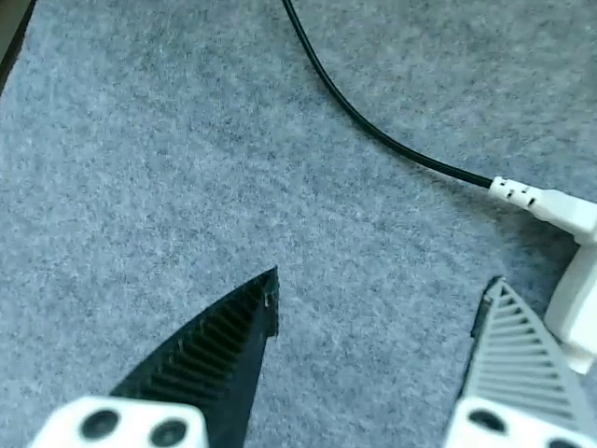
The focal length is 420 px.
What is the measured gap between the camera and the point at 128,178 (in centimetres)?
20.2

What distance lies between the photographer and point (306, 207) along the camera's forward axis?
0.596 feet

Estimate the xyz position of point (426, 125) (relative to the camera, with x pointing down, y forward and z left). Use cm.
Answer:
(-4.0, 17.2, -5.2)

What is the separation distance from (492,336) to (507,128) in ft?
0.324

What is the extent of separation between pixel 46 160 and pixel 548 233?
9.11 inches

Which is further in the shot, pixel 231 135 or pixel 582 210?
pixel 231 135

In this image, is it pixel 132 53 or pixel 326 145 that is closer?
pixel 326 145

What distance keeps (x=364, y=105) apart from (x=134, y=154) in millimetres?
110

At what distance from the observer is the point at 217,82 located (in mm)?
194

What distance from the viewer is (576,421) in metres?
0.073

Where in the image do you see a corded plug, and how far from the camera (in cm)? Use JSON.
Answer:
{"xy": [571, 281], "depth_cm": 14.5}

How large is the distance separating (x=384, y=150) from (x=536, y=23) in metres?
0.075

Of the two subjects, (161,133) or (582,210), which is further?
(161,133)

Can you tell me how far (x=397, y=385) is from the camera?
0.169 metres

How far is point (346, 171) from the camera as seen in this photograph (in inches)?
7.02

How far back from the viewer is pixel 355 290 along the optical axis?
175mm

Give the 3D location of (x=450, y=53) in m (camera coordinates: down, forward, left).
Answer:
(-0.069, 0.171, -0.061)

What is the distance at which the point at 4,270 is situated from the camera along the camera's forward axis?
216 mm
